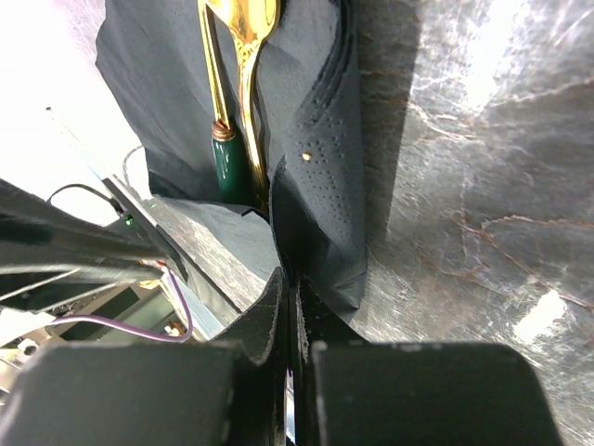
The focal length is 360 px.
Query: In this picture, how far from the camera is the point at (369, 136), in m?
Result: about 0.087m
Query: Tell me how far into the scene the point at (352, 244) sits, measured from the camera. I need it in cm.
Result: about 11.4cm
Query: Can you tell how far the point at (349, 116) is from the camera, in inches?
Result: about 3.3in
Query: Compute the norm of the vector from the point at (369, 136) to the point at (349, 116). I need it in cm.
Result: about 0.8cm
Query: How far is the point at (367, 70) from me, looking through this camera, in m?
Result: about 0.076m
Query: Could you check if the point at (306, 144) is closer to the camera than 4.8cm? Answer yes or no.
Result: no
